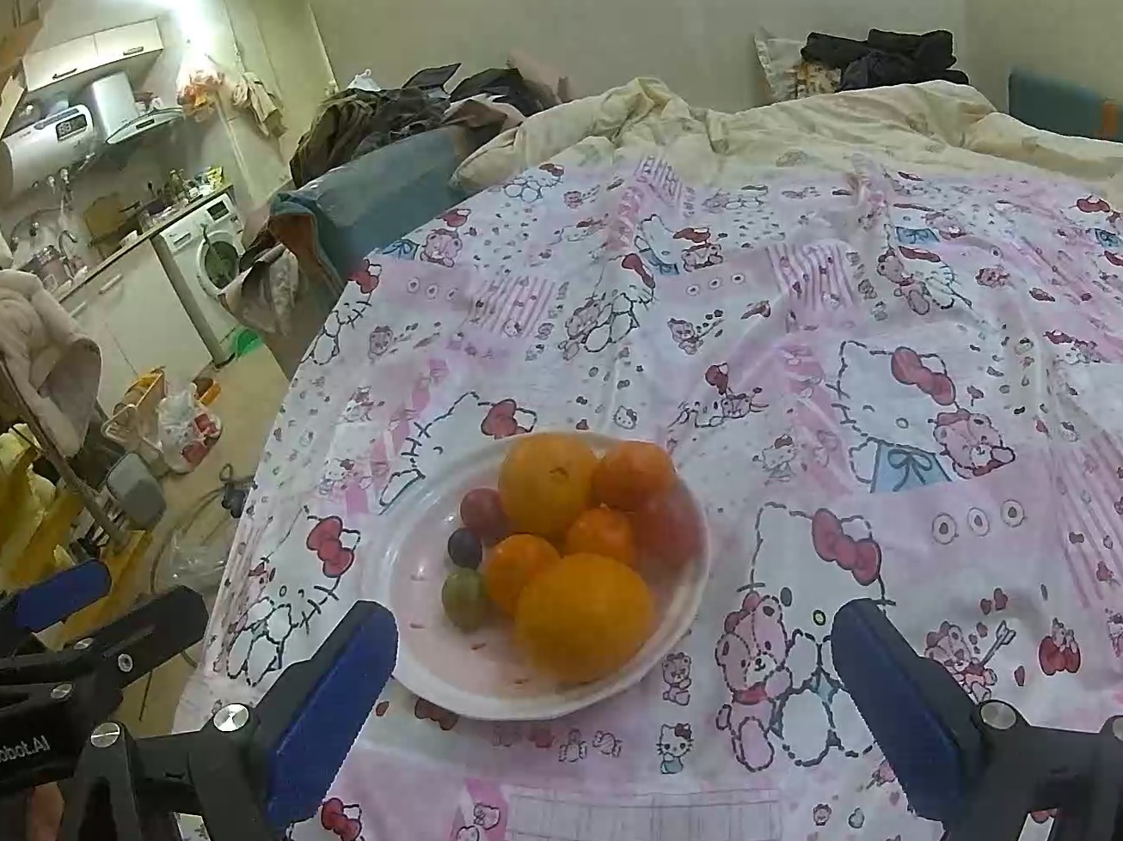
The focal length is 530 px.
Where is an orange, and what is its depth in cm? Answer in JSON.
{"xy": [584, 618], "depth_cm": 21.9}
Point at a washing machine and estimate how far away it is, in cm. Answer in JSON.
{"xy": [202, 241], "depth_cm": 189.1}
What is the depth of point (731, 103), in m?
1.307
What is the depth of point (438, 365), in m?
0.447
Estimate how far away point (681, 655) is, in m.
0.241
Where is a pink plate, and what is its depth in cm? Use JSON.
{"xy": [464, 672], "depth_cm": 25.0}
